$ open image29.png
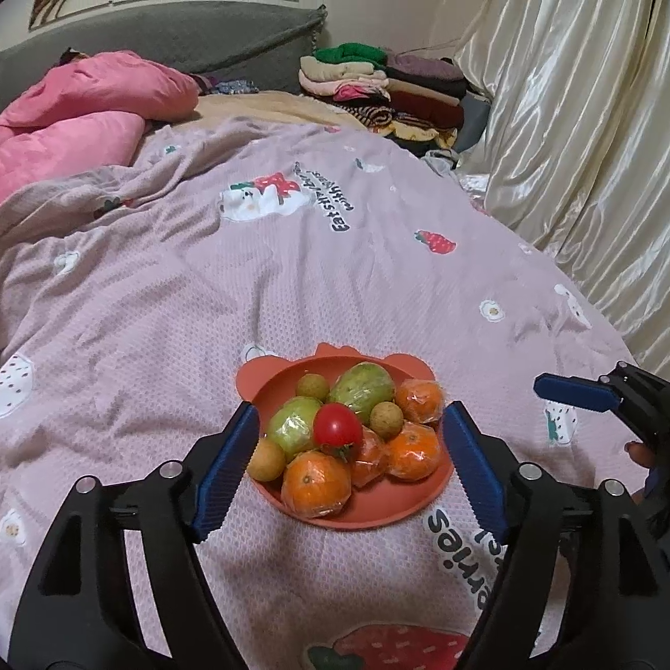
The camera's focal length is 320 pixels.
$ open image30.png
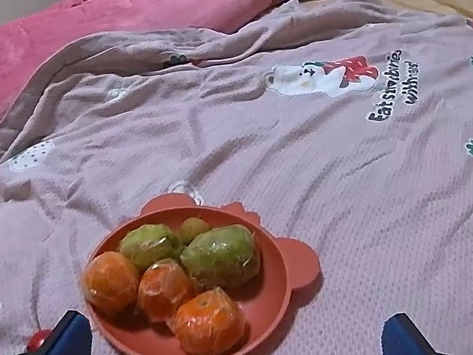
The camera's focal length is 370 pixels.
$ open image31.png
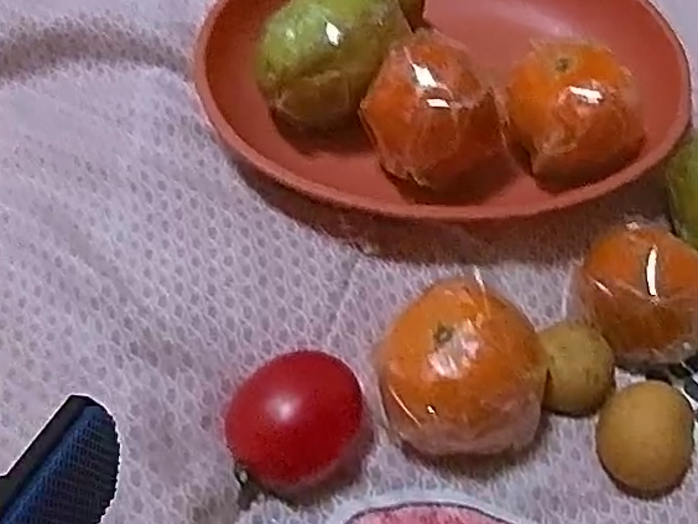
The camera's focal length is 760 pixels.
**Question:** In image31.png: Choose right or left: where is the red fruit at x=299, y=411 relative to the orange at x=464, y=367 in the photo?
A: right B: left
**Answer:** B

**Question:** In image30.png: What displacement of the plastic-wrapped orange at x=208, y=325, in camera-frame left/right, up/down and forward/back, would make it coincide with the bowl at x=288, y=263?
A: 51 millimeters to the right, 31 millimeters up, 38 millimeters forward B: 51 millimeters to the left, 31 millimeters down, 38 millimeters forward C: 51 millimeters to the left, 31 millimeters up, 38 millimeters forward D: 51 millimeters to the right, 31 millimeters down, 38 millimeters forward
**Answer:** A

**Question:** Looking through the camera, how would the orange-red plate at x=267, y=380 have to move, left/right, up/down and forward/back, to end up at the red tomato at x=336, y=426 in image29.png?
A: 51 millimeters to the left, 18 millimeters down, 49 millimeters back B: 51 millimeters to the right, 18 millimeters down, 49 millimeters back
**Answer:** B

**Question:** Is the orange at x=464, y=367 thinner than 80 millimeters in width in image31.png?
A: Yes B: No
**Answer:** A

